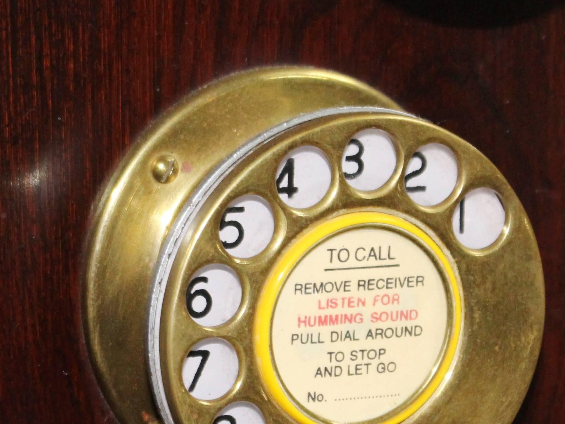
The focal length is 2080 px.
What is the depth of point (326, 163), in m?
0.36
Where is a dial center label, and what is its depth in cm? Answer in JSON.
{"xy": [359, 324], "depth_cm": 36.5}
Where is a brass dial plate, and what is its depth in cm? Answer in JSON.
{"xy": [474, 324], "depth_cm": 37.1}
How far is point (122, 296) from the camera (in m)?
0.36
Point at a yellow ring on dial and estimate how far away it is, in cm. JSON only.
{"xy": [280, 285], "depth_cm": 35.7}
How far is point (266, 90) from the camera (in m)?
0.36
